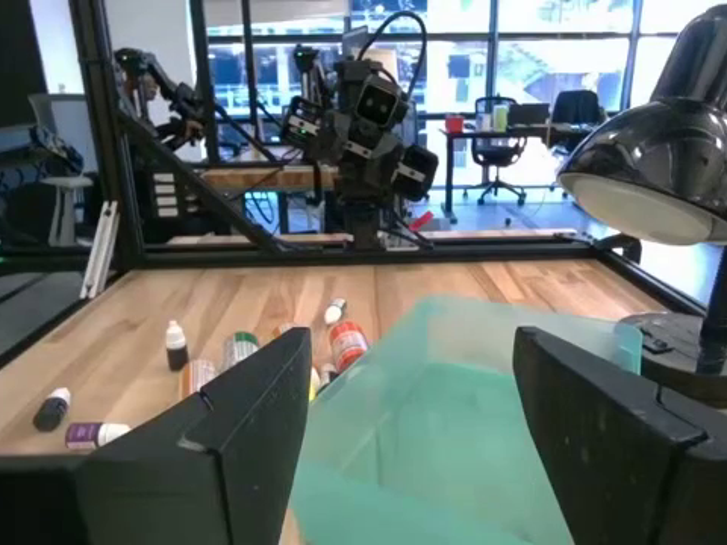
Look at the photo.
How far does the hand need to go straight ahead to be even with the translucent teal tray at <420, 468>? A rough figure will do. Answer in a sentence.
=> Ignoring sideways offset, the translucent teal tray is ahead of the fingertips along the tool axis by 18 centimetres.
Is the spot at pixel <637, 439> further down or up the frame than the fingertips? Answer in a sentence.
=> In the frame, the spot at pixel <637, 439> appears further down.
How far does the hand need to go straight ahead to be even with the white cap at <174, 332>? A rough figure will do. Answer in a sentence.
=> Ignoring sideways offset, the white cap at <174, 332> is ahead of the fingertips along the tool axis by 33 centimetres.
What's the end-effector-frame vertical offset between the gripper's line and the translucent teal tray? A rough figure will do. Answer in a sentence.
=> Relative to where the jaws point in the wrist view, the translucent teal tray is 19 centimetres down.
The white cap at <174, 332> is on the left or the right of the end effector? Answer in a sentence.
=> Compared with the jaws, the white cap at <174, 332> is off to the left.
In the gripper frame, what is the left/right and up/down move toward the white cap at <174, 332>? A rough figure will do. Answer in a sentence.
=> Aligning the claw with the white cap at <174, 332> in the gripper's frame takes 21 centimetres left and 17 centimetres down.
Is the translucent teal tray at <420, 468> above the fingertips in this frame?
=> No.
